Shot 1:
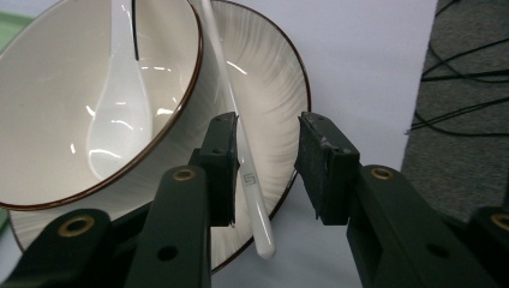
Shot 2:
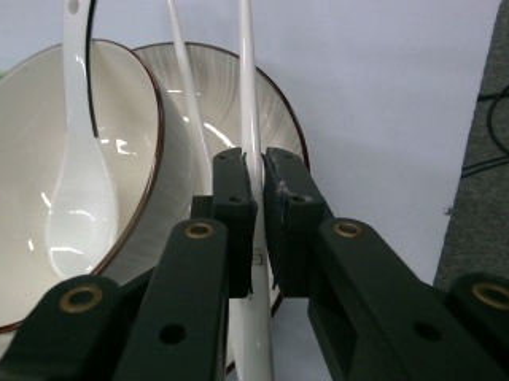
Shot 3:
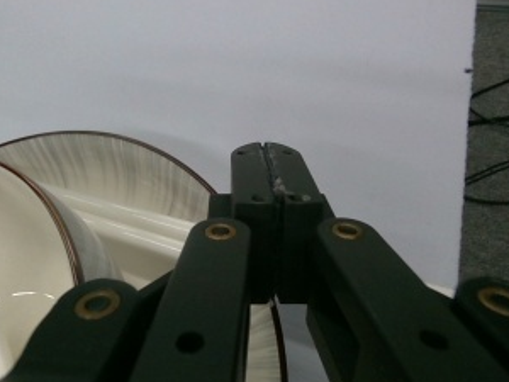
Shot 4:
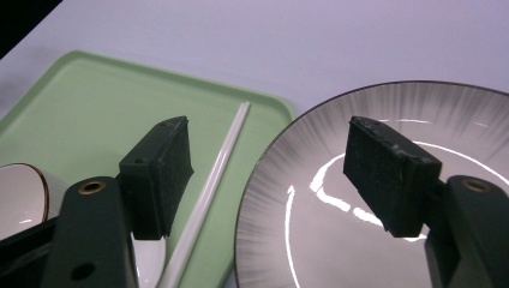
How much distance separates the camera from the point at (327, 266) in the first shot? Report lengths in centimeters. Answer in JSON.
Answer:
{"result_cm": 12.5}
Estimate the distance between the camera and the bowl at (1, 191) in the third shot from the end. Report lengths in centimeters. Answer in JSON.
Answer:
{"result_cm": 15.2}
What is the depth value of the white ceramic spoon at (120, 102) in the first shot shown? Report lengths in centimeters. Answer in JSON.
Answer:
{"result_cm": 14.2}
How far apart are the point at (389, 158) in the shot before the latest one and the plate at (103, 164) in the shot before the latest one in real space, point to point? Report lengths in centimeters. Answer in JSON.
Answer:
{"result_cm": 11.7}
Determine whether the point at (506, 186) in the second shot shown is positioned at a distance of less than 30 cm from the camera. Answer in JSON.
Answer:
{"result": false}
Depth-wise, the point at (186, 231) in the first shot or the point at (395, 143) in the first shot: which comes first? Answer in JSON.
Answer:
{"result": "point at (186, 231) in the first shot"}
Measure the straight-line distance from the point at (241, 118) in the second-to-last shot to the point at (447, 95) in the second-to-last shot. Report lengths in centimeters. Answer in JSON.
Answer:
{"result_cm": 9.1}
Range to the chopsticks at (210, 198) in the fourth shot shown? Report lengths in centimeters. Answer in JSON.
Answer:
{"result_cm": 19.2}
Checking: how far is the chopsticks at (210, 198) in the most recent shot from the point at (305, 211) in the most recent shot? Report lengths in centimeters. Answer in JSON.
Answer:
{"result_cm": 6.9}
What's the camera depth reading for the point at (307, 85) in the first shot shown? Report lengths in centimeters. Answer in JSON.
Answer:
{"result_cm": 12.8}
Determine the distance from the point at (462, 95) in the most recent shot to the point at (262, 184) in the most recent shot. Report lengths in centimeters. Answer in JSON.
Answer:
{"result_cm": 12.4}
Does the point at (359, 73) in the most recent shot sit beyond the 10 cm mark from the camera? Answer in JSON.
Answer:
{"result": true}
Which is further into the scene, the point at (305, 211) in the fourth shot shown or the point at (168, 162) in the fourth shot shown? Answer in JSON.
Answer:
{"result": "point at (305, 211) in the fourth shot shown"}
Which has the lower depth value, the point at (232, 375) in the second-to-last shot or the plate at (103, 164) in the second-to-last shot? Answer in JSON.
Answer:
{"result": "point at (232, 375) in the second-to-last shot"}
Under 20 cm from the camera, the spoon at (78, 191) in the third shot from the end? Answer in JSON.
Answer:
{"result": true}
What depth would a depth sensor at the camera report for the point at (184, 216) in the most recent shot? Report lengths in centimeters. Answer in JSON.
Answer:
{"result_cm": 19.3}
